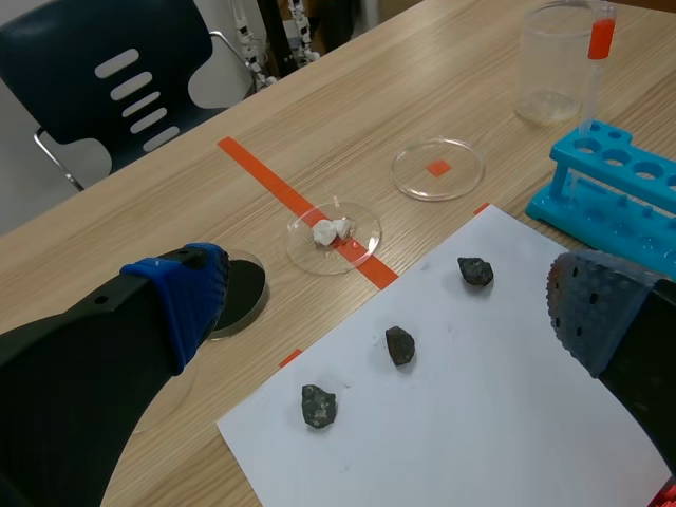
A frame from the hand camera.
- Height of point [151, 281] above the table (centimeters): 22.3
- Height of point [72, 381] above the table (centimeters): 22.9
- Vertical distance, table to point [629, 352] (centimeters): 20.0
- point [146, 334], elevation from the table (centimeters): 21.8
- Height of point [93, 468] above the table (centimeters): 21.5
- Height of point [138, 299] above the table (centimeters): 22.5
